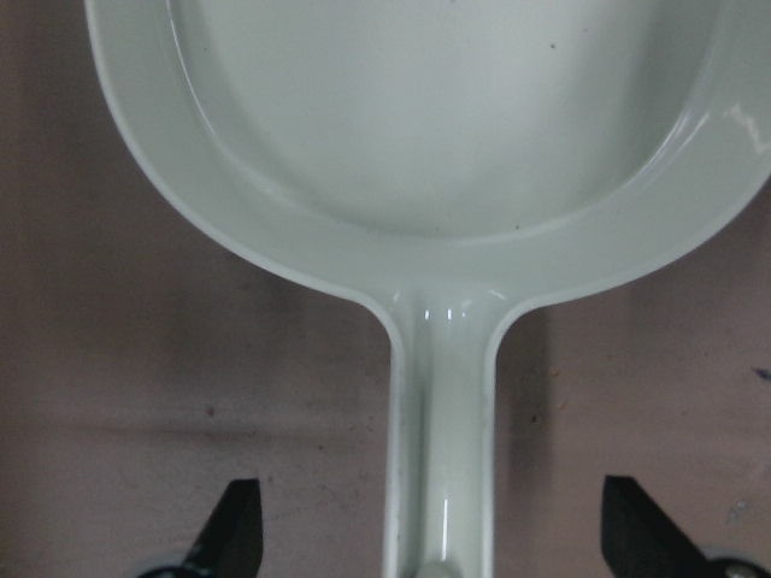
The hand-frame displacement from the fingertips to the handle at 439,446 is 0.003 meters right, 0.012 meters up and 0.004 meters forward.
